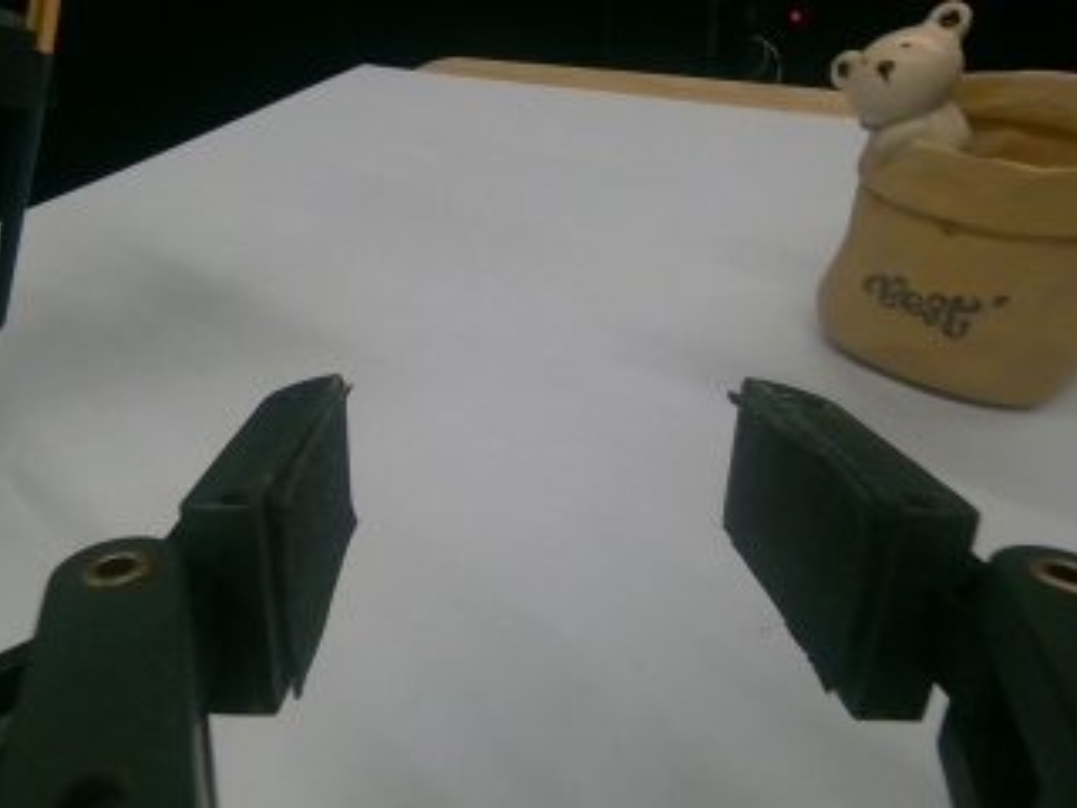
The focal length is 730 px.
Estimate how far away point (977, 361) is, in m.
0.212
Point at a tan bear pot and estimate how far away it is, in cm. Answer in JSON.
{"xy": [981, 277], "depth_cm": 19.9}
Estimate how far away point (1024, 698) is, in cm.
5.6
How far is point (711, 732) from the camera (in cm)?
16.3
